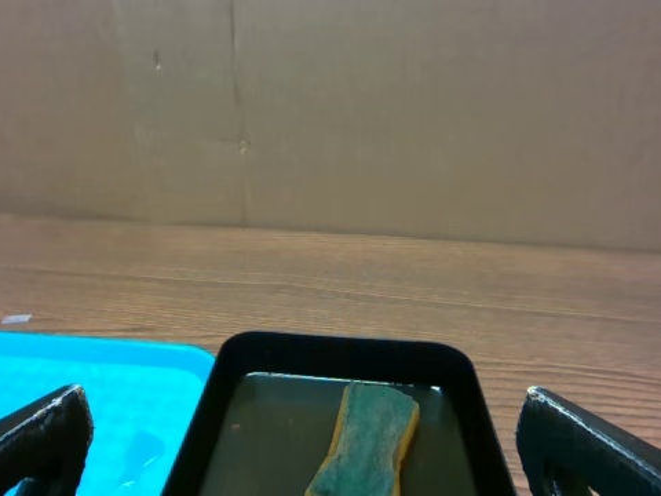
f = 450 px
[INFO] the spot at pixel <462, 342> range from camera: 42cm
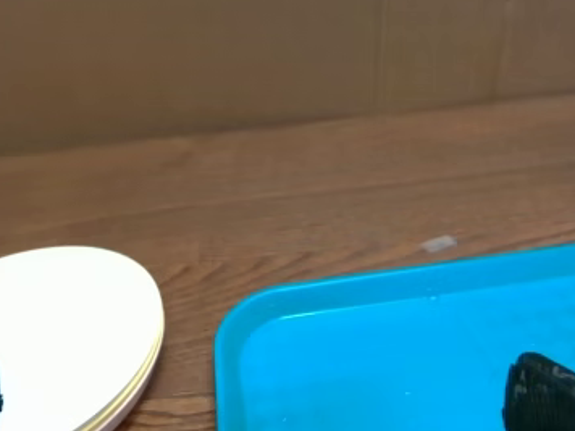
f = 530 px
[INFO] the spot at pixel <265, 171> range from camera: 52cm
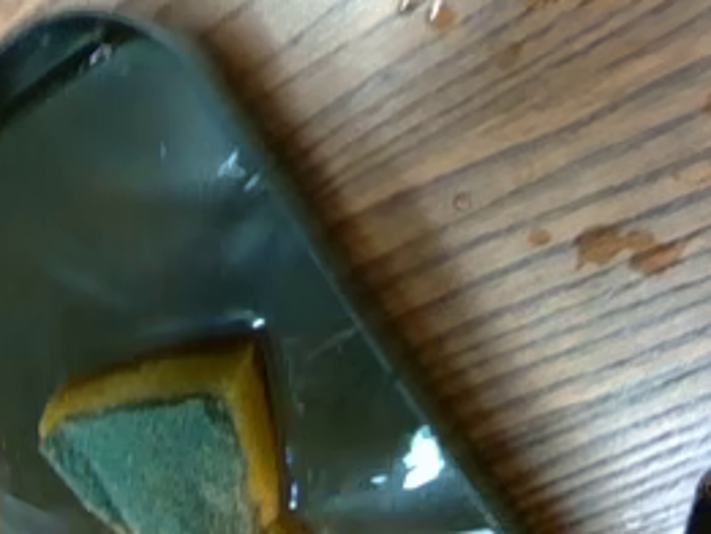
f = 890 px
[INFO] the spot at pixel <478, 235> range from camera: 21cm
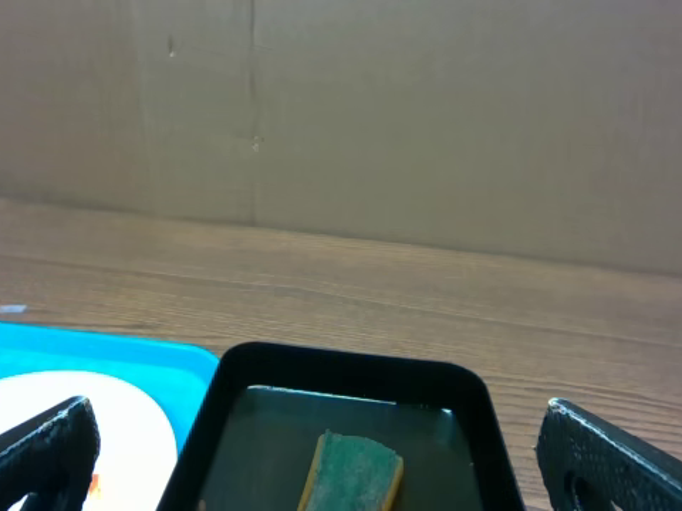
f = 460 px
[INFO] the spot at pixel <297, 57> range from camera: 54cm
